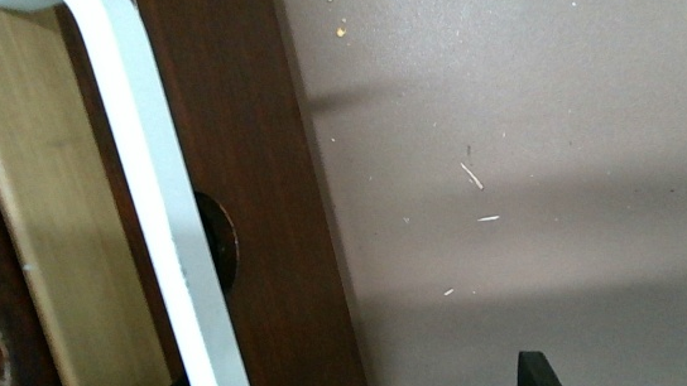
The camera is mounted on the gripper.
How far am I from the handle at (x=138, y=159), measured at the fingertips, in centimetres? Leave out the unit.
9.9
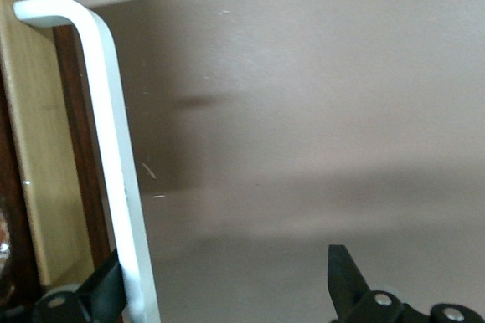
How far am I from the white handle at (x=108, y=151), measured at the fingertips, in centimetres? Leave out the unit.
8.0
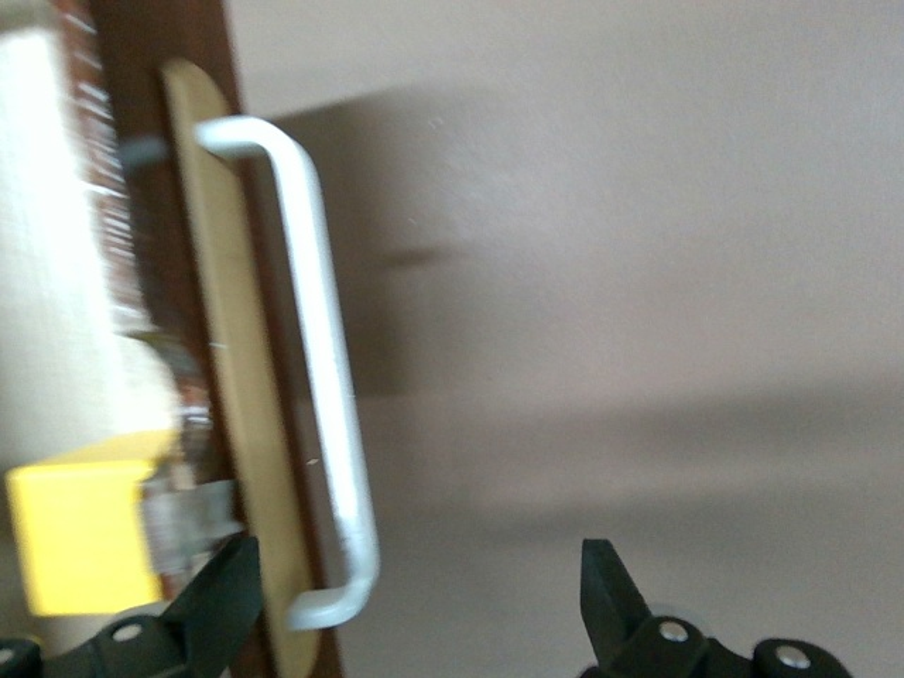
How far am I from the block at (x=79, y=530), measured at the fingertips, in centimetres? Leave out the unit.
10.9
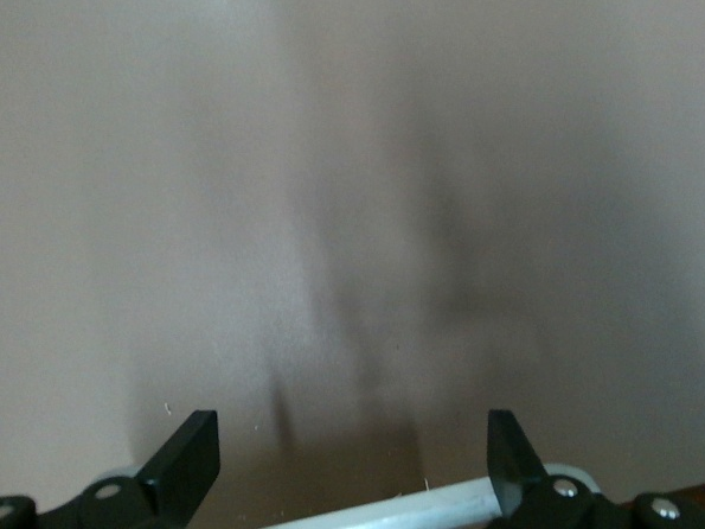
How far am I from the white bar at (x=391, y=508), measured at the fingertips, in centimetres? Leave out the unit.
4.1
